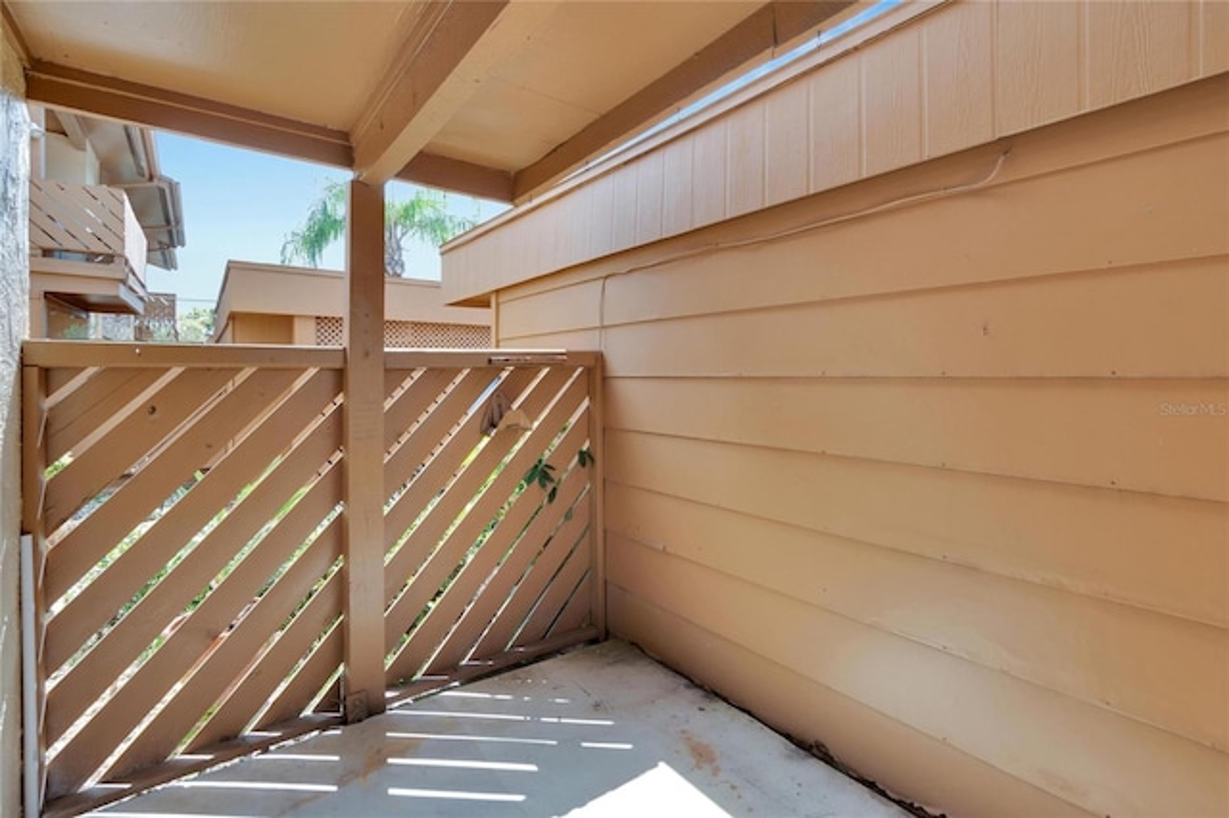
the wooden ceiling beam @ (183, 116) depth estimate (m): 2.55
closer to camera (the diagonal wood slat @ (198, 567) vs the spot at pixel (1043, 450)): spot at pixel (1043, 450)
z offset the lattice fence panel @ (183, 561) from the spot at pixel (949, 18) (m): 0.45
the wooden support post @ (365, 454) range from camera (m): 2.93
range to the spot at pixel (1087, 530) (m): 1.98
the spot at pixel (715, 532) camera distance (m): 3.10
